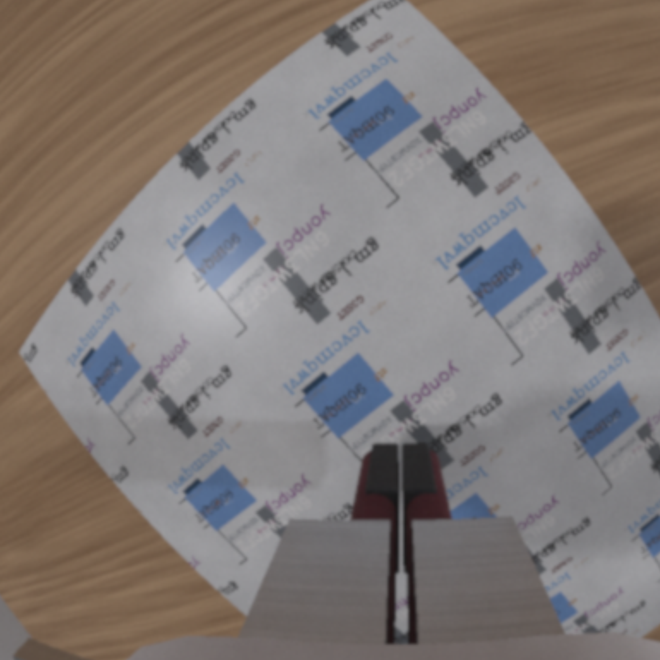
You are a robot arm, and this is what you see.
How far left/right must the TCP travel to sit in line with the point at <503, 203>? (Unit: centimetres) Spell it out. -> three centimetres to the right
my fingertips and the sheet of paper seen at <384, 321>, less than 4 centimetres apart? (yes/no) -> no
does the point at <122, 299> fall within 21 centimetres of gripper tips
(yes/no) -> yes
How far must the end effector move forward until its tips are level with the point at <503, 203>? (Unit: centimetres) Spell it out. -> two centimetres
How far ahead, along the approach direction, is the point at <210, 79> from the gripper fingers? (Unit: centimetres) Spell it out. -> two centimetres
up or down in the picture so the gripper points at the point at <210, 79> -> up
how far sideways is the point at <210, 79> from the tool tip
(Unit: centimetres) Spell it out. -> seven centimetres to the left
Looking at this wrist-camera photo, should the end effector go up or down to be pointed right at the point at <503, 203>? -> up
